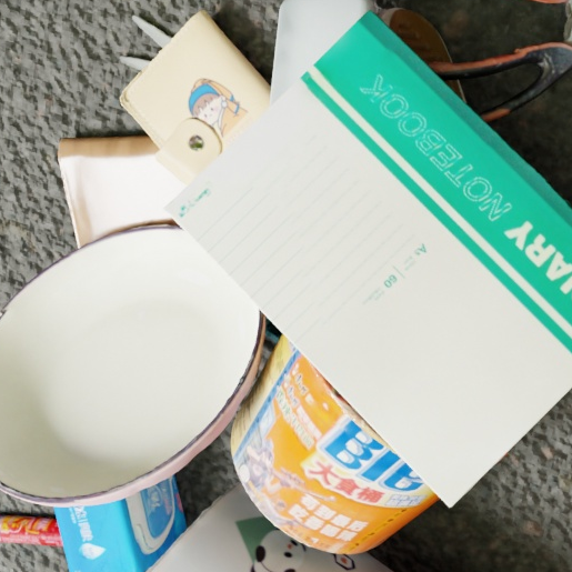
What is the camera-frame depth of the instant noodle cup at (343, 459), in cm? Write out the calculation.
Edge pixels: (275, 345), (431, 506)
True size across the line of sight: about 13.3 cm
Apparent size = sqrt((431 - 275)^2 + (506 - 345)^2) = 224 px
Focal length: about 1020 px
Depth = focal length * true size / apparent size = 1020 * 13.3 / 224 = 60.6 cm
